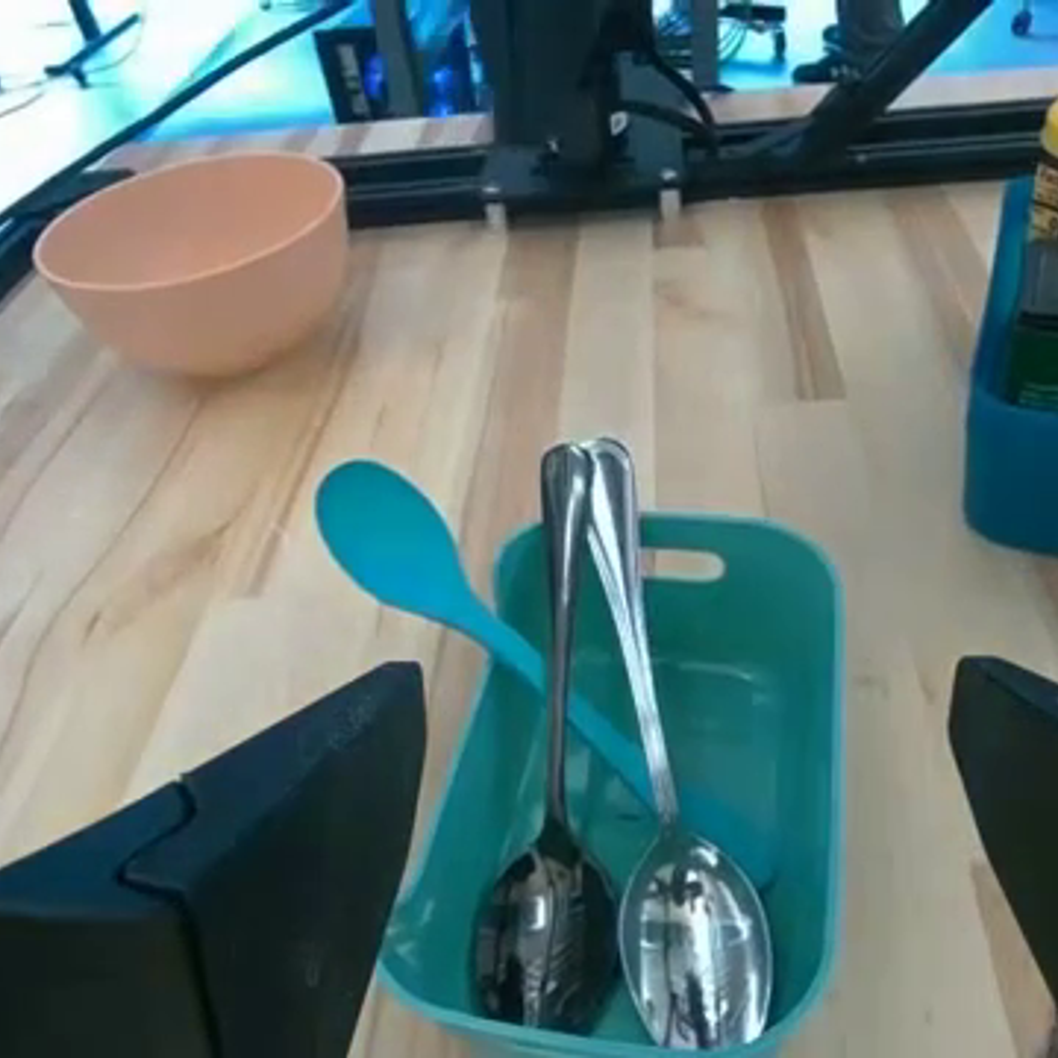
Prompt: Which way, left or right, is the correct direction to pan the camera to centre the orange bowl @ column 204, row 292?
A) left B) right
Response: A

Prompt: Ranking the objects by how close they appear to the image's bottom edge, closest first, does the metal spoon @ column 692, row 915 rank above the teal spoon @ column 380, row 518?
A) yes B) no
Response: A

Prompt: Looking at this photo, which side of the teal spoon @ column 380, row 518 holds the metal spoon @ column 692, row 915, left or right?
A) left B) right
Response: B

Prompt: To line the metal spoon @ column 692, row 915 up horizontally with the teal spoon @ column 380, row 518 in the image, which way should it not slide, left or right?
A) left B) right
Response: B

